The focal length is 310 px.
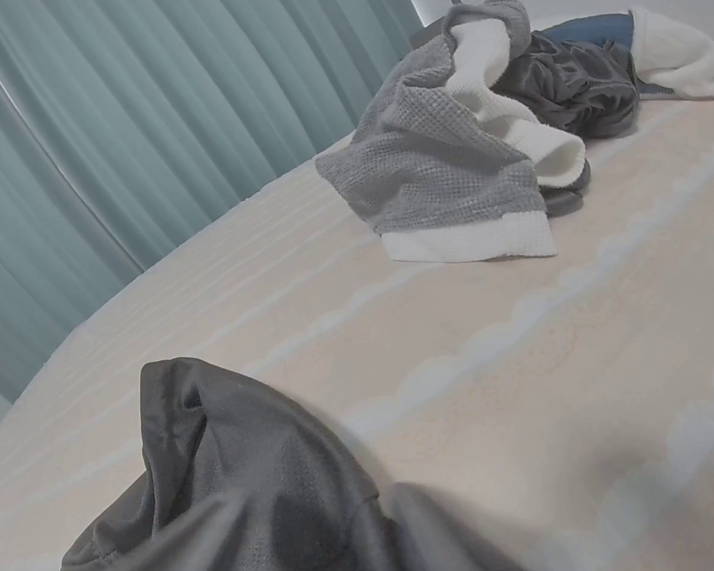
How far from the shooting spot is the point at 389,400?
12.2cm

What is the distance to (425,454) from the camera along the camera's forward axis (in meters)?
0.097

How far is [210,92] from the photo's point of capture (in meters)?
1.141

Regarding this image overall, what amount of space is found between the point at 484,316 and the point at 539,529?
8.9 centimetres

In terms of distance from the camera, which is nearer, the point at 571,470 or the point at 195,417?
the point at 571,470

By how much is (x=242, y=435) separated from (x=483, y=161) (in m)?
0.195

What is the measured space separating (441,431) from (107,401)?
33.2 centimetres

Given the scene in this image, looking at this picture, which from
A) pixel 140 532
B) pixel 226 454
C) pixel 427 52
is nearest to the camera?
pixel 140 532

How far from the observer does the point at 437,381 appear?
120 millimetres

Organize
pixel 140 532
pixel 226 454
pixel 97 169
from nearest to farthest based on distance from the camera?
pixel 140 532
pixel 226 454
pixel 97 169

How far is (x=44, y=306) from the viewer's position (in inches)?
48.38

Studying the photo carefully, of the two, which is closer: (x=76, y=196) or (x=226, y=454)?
(x=226, y=454)

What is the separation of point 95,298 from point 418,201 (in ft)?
5.930

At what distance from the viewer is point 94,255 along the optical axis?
1.237 m

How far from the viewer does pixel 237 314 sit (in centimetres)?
25.6

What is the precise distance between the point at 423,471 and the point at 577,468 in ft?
0.158

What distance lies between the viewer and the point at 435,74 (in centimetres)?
17.3

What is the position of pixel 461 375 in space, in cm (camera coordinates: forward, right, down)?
(11.7, 4.1, 3.4)

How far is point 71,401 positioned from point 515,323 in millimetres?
529

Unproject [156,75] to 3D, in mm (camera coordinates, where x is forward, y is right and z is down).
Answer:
(1036, -800, -924)

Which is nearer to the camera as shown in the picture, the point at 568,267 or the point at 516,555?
the point at 516,555

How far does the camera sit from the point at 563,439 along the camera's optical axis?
0.081 meters

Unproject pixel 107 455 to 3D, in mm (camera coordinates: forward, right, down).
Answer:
(170, -191, 127)
